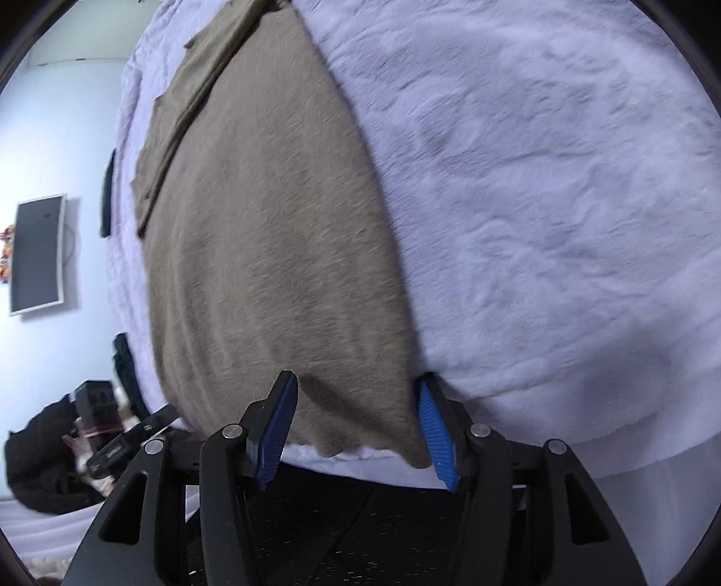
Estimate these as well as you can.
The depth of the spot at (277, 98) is 12.5 cm.
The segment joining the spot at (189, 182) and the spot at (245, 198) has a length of 11.3 cm.
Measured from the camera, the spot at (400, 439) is 10.9 cm away.
